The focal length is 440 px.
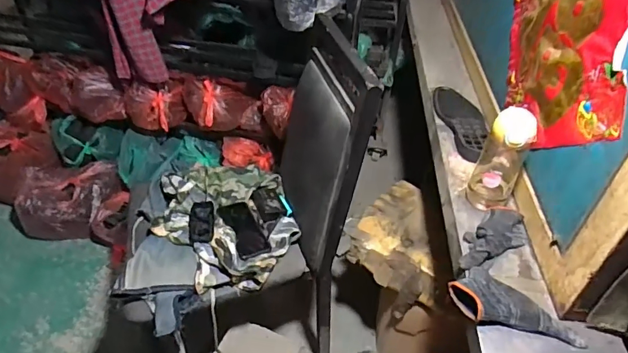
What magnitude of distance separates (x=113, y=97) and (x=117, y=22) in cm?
32.4

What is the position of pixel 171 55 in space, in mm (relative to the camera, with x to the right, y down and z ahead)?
(-543, -462, 1680)

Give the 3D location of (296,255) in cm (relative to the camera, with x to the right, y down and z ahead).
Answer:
(-4.2, 19.0, 105.3)

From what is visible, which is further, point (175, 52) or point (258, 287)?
point (175, 52)

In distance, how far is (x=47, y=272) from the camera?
1502 mm

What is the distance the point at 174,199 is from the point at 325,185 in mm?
415

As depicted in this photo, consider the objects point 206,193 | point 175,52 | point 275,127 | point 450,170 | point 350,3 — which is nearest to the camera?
point 450,170

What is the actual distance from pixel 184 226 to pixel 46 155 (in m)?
1.07

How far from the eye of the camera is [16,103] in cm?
165.0

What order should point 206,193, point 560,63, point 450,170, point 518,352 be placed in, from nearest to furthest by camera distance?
point 518,352 < point 560,63 < point 450,170 < point 206,193

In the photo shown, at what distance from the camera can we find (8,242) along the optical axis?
157.9 centimetres

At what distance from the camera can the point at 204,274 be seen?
0.95m

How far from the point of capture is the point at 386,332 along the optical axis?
4.073 ft

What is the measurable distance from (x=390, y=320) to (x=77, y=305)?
0.98 metres

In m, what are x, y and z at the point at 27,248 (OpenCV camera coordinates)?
(-1.015, 0.257, 1.559)

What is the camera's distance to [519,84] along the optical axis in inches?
34.85

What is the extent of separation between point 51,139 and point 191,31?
721 millimetres

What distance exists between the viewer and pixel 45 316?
1372 mm

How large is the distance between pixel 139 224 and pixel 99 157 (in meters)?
0.79

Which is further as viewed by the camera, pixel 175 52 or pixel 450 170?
pixel 175 52

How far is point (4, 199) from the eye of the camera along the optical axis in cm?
166.3

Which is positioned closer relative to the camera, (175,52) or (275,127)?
(275,127)

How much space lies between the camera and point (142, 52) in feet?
4.49
